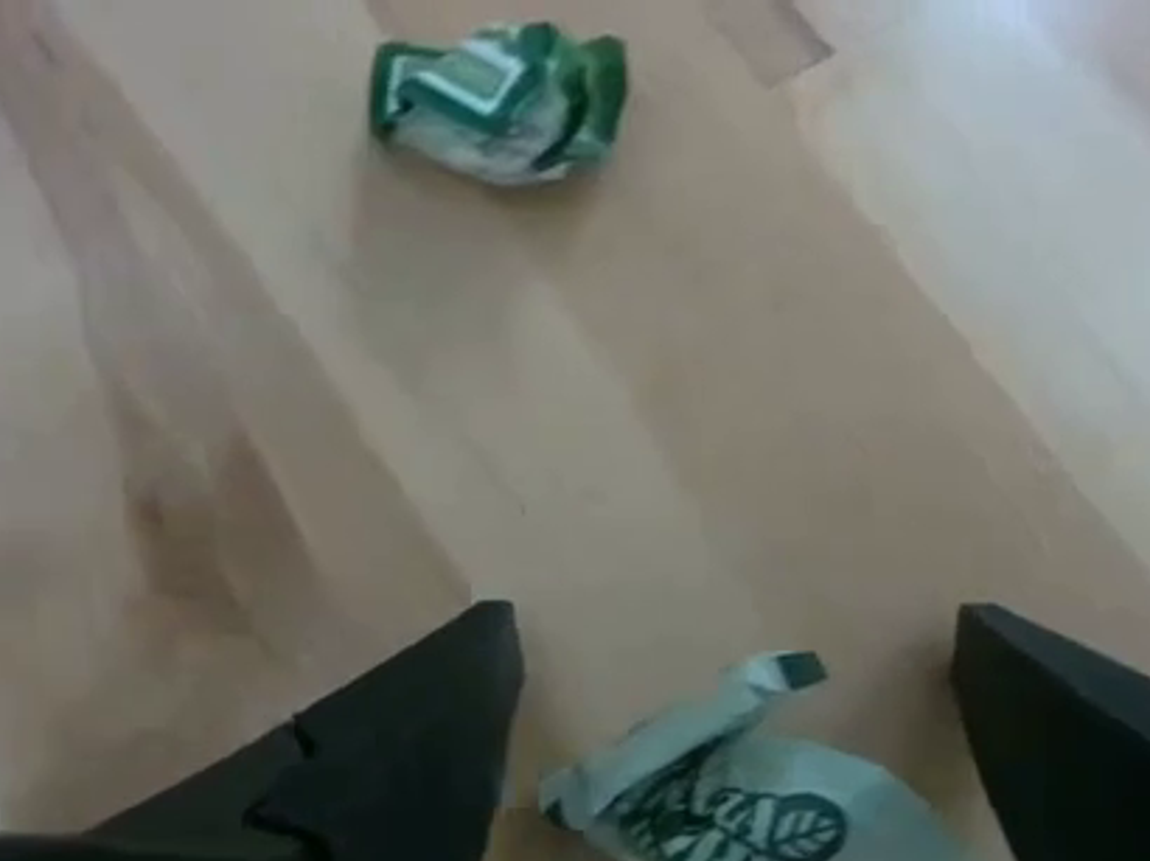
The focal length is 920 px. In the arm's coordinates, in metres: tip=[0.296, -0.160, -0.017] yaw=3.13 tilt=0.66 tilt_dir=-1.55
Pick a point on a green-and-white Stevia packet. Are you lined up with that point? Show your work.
Green-and-white Stevia packet: pixel (800, 853)
Spot straight below the gripper: (757, 657)
Gap right in the picture ~ 0.004 m
Gap up in the picture ~ -0.022 m
Picture right, in the arm's axes = (cos(yaw), sin(yaw)) = (cos(3.13), sin(3.13)) = (-1.000, 0.012)
Picture up, in the arm's axes = (-sin(yaw), cos(yaw)) = (-0.012, -1.000)
Move = gap right * picture right + gap up * picture up = 0.004 * (-1.000, 0.012) + (-0.022) * (-0.012, -1.000) = (-0.004, 0.022) m
Target = tip + move = (0.296, -0.160) + (-0.004, 0.022) = (0.292, -0.138) m
Length of the move = sqrt((-0.004)**2 + 0.022**2) = 0.022 m
Lined up (within 0.02 m)? 0.022 >= 0.02, so no
